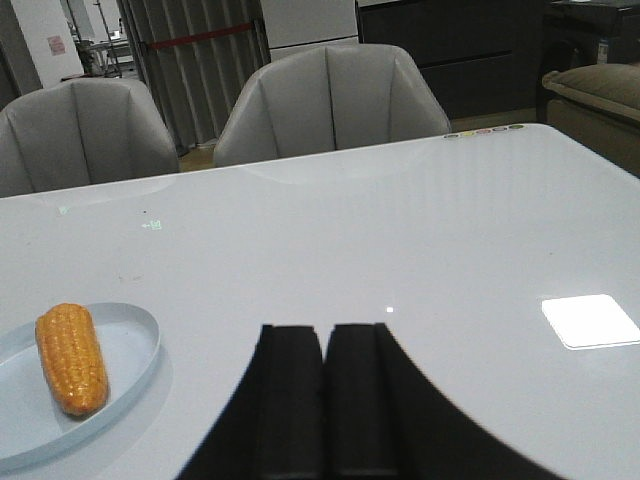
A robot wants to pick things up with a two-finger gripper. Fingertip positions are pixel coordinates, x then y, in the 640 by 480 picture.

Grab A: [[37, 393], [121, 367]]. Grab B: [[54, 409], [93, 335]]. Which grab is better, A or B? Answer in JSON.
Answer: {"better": "A", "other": "finger_hits_object"}

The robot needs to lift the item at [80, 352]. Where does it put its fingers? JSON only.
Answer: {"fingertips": [[35, 385], [116, 351]]}

